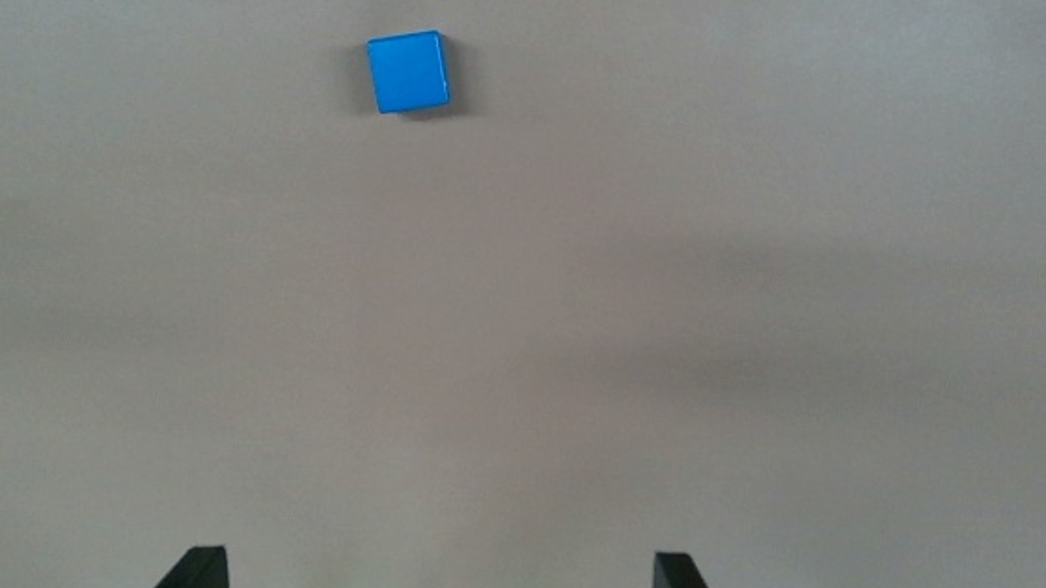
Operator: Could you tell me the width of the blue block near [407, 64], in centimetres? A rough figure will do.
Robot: 5
